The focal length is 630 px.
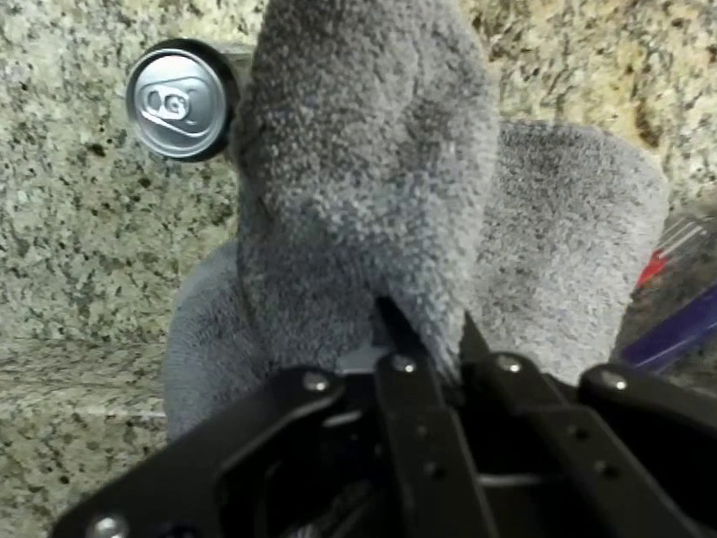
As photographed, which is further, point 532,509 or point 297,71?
point 297,71

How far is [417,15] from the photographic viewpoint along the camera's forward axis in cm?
15.9

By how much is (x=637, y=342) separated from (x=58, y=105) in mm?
446

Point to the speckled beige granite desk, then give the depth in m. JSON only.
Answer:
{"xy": [37, 212], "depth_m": 0.481}

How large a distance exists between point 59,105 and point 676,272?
0.45m

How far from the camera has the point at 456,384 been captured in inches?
5.39

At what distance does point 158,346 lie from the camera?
501mm

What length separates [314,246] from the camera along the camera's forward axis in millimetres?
157

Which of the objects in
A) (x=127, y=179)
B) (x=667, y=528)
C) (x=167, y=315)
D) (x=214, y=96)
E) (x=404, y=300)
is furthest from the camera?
(x=167, y=315)

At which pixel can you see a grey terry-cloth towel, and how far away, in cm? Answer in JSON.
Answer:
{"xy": [357, 168], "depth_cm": 15.6}

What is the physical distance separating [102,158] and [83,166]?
17 millimetres

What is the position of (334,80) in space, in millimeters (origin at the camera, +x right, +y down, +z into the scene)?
(-6, -46, 156)

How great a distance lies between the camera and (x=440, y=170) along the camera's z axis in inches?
6.05

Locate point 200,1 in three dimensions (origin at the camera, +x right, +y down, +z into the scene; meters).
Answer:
(-0.107, -0.180, 0.423)

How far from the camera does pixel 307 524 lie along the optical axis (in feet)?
0.40

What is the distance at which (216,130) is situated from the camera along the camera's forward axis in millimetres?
328

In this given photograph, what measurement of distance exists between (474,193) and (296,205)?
0.04 meters

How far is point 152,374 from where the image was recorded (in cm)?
45.6
